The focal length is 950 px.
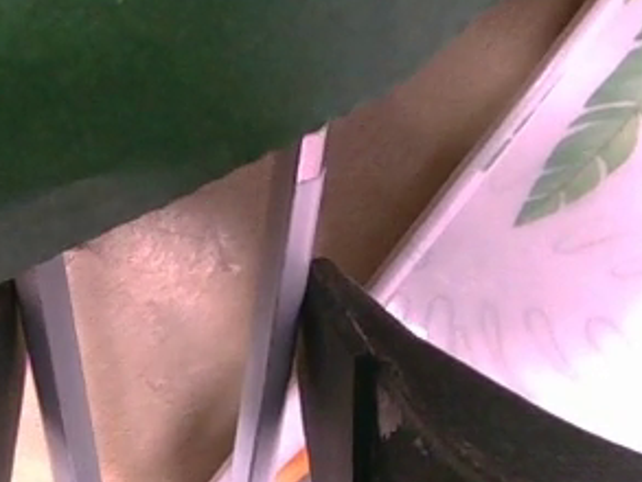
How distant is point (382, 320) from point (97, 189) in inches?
1.66

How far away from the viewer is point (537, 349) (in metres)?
0.180

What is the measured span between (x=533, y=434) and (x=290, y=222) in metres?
0.063

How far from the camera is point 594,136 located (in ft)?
0.529

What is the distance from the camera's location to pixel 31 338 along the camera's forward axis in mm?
140

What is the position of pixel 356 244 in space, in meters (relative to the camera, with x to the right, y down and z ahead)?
(0.005, 0.000, 0.168)

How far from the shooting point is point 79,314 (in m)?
0.168

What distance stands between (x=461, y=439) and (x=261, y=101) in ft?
0.204

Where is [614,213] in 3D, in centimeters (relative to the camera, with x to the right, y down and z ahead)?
(4.8, -0.5, 16.8)

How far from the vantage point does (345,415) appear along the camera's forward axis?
4.32 inches

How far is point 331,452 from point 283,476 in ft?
0.244

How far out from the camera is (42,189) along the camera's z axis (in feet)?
0.402

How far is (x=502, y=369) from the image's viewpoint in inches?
7.15

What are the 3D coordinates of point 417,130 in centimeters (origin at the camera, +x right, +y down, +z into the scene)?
(1.5, -1.8, 16.0)

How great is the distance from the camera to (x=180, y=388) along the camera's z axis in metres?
0.179

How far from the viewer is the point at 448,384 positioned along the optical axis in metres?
0.098
